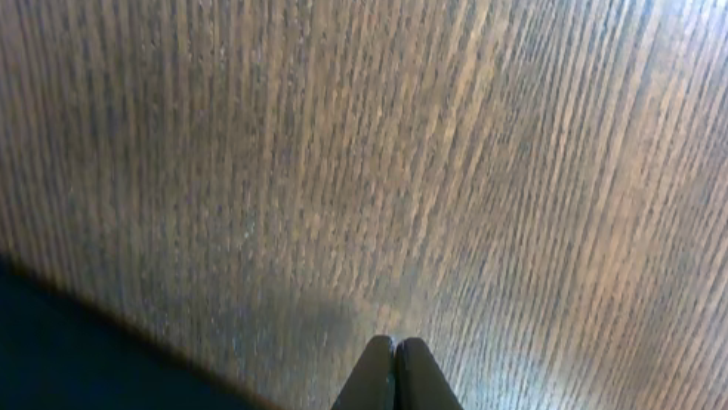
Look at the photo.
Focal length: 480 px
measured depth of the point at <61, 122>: 104 mm.
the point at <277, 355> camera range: 129 mm.
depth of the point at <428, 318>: 122 mm.
